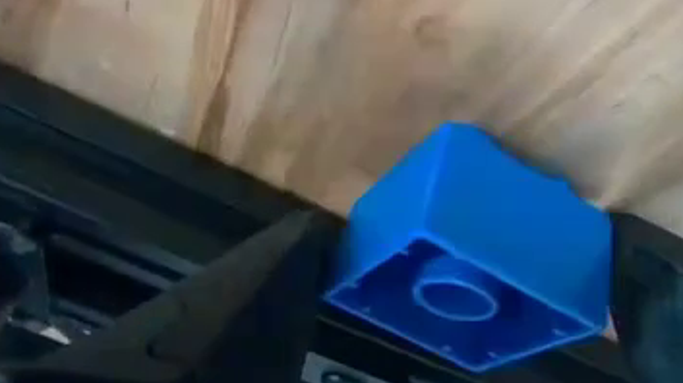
Q1. From the wrist camera view, how far is the small blue brick from the fingertips? Answer in mm. Digits only.
A1. 22

